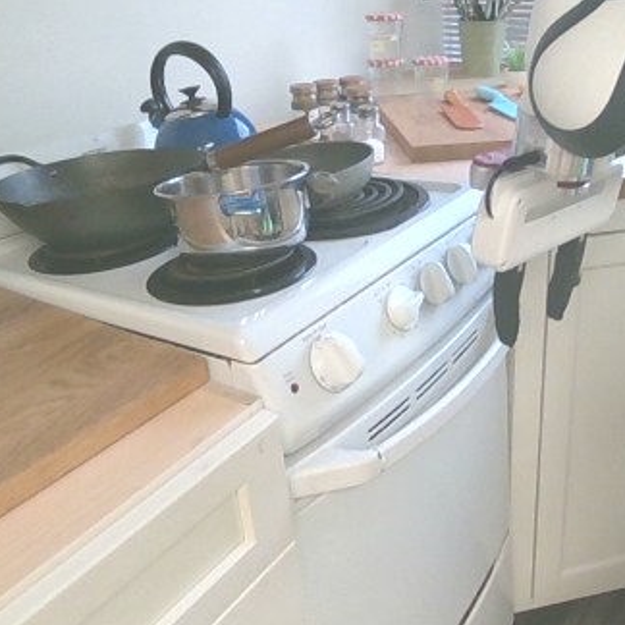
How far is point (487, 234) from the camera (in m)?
0.669
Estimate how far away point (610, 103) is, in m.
0.518
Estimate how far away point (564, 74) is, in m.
0.532
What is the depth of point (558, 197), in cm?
70.9
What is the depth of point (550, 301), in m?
0.815
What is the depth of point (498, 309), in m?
0.745
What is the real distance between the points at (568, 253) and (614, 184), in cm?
8.4
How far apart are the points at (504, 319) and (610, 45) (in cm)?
31.2
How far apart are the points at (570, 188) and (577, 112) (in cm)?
17.1
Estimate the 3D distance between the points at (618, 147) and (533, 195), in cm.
13.4
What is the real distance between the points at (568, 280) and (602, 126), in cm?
29.3
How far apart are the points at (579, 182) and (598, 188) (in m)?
0.069
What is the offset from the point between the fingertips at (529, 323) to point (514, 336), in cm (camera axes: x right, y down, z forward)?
-2.2, 1.0, -4.0
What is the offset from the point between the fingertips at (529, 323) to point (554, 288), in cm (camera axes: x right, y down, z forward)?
2.9, -3.5, 1.6
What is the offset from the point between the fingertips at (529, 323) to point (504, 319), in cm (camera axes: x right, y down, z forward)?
-3.3, -0.8, -4.5
